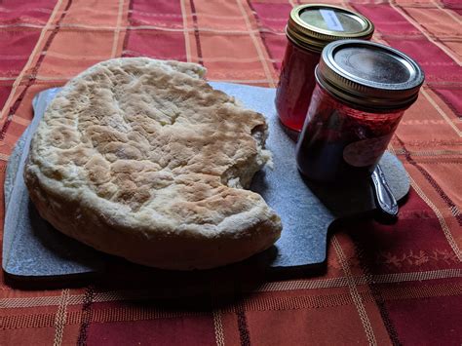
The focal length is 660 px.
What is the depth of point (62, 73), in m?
0.61
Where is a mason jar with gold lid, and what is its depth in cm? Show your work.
Pixel: (308, 55)
Edges: (279, 117), (335, 6)
Size in the image = √((335 - 279)² + (117 - 6)²) = 124 px
Real size ≈ 9.8 cm
Distance from the camera = focal length × real size / size in the image = 660 × 9.8 / 124 = 52.2 cm
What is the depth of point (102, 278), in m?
0.42
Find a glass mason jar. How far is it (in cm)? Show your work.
Pixel: (355, 109)
Edges: (317, 180), (388, 47)
Size in the image = √((388 - 317)² + (180 - 47)²) = 151 px
Real size ≈ 10.5 cm
Distance from the camera = focal length × real size / size in the image = 660 × 10.5 / 151 = 45.9 cm
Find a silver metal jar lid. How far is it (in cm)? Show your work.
Pixel: (369, 74)
Edges: (320, 62), (419, 87)
Size in the image = √((419 - 320)² + (87 - 62)²) = 102 px
Real size ≈ 6.9 cm
Distance from the camera = focal length × real size / size in the image = 660 × 6.9 / 102 = 44.6 cm
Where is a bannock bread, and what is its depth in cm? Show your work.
Pixel: (153, 167)
Edges: (40, 122), (280, 221)
Size in the image = √((280 - 40)² + (221 - 122)²) = 260 px
Real size ≈ 17.2 cm
Distance from the camera = focal length × real size / size in the image = 660 × 17.2 / 260 = 43.7 cm
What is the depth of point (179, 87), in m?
0.50
